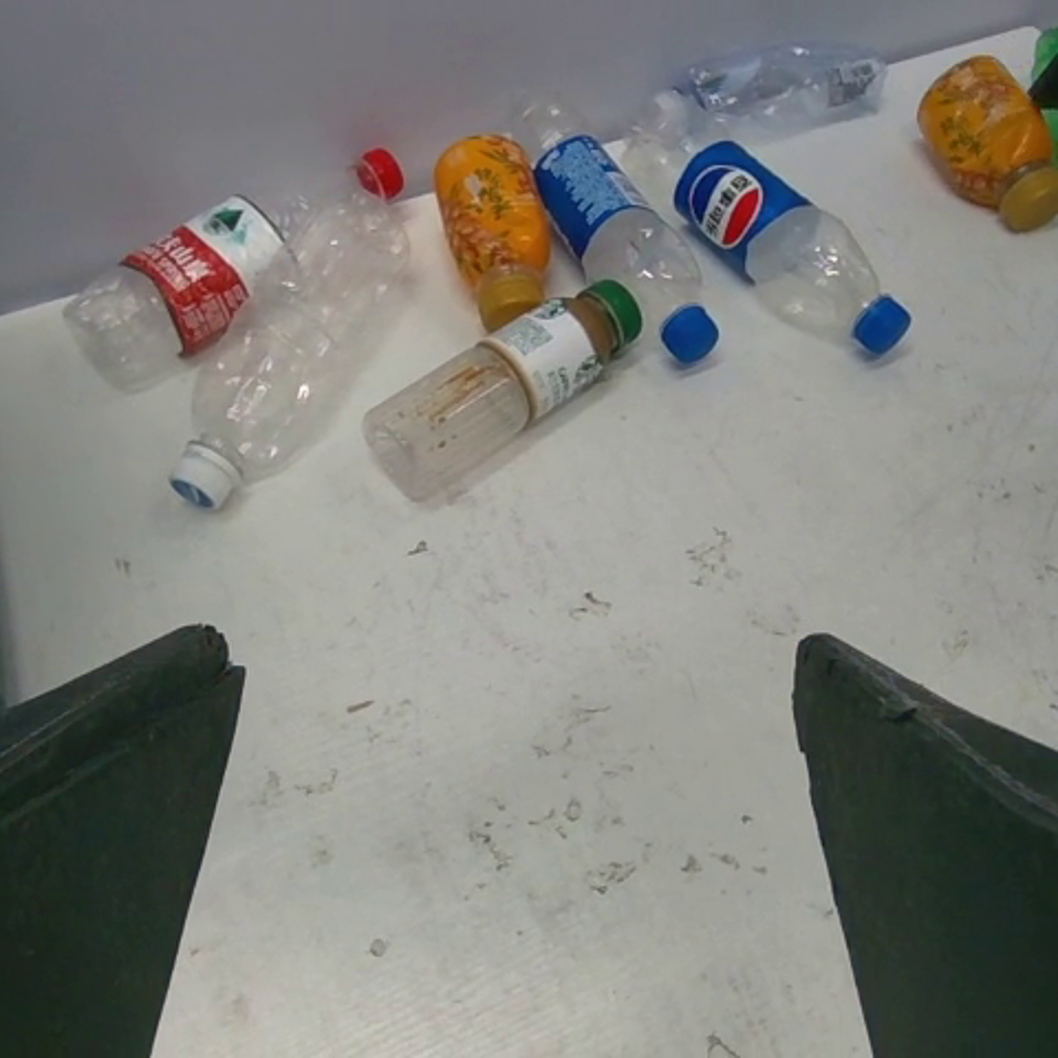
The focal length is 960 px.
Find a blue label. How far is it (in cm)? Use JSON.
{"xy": [589, 192], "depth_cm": 58.3}
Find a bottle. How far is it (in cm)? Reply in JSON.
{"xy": [466, 408], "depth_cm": 49.6}
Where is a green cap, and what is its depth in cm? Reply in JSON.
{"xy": [607, 287], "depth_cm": 54.7}
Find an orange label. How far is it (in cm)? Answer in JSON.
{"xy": [977, 115], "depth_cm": 63.0}
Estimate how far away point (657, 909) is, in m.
0.399
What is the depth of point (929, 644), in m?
0.467
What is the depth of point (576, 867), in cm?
40.9
